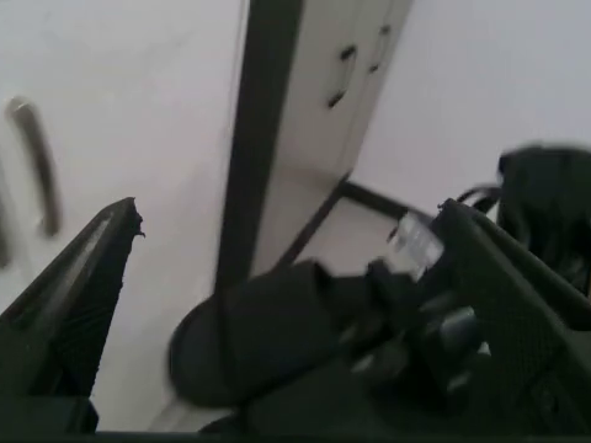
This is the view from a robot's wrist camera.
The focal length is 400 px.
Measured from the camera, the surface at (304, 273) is 33.5 cm away.
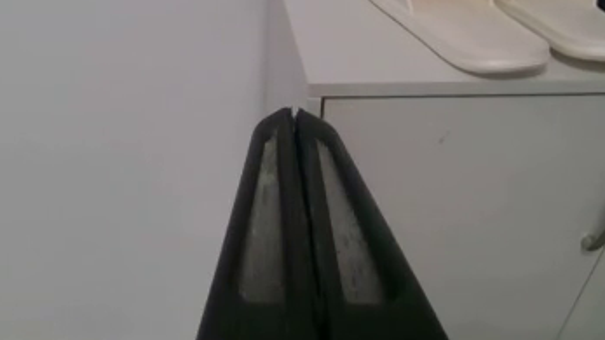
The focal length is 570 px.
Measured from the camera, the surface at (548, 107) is 34.5 cm away.
